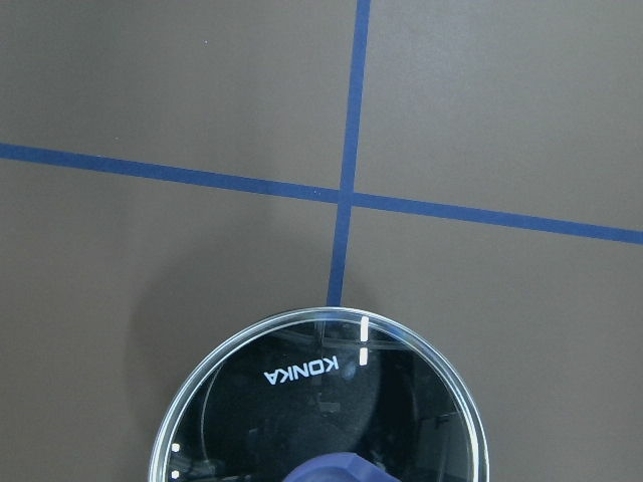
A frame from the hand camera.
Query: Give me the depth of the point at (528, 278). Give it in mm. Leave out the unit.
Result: 350
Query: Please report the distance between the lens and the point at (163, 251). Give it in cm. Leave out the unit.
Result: 32.1
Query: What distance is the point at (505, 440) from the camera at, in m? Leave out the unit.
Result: 0.342
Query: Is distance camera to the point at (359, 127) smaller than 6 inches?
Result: No.
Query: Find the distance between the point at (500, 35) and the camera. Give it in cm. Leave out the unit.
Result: 35.6
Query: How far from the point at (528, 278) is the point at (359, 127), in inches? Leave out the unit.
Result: 6.7
